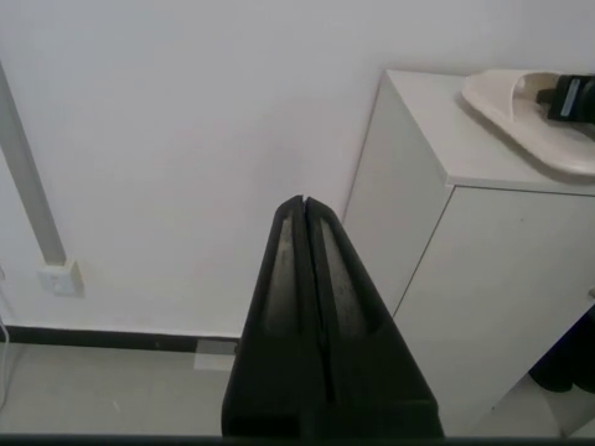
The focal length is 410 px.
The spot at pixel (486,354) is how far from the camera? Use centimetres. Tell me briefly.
Roughly 67.9 cm from the viewpoint.
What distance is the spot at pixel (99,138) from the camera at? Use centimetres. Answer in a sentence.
Its depth is about 71.8 cm.
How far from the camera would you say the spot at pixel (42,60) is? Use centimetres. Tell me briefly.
About 62.6 cm from the camera.
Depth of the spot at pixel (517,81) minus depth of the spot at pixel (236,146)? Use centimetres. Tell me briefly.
Something like -23.1 cm.
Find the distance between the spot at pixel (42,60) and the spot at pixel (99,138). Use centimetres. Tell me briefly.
About 15.0 cm.
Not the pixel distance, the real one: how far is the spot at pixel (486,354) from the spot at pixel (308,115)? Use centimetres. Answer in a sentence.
It's about 50.2 cm.
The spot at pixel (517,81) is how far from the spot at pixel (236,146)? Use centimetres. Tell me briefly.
Around 45.2 cm, point to point.
